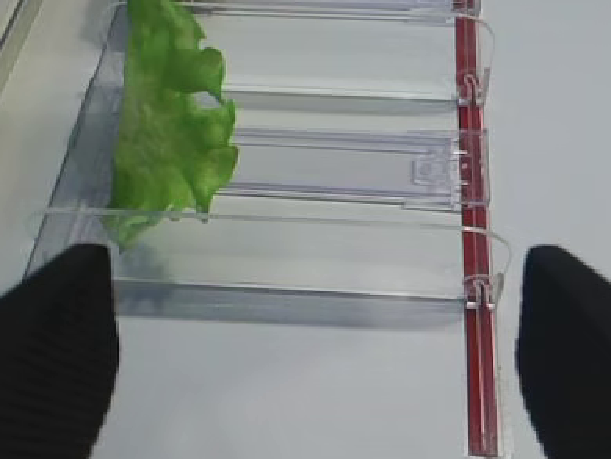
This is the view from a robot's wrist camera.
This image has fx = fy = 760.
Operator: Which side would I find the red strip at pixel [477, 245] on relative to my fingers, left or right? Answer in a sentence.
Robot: To reach the red strip at pixel [477, 245], the hand has to go right.
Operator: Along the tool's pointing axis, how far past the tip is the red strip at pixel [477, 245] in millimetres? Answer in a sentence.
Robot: To be level with the red strip at pixel [477, 245], the gripper must still advance 180 mm.
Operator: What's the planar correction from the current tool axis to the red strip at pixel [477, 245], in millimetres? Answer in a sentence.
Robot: The in-plane displacement from the gripper axis to the red strip at pixel [477, 245] amounts to 65 mm right and 90 mm down.
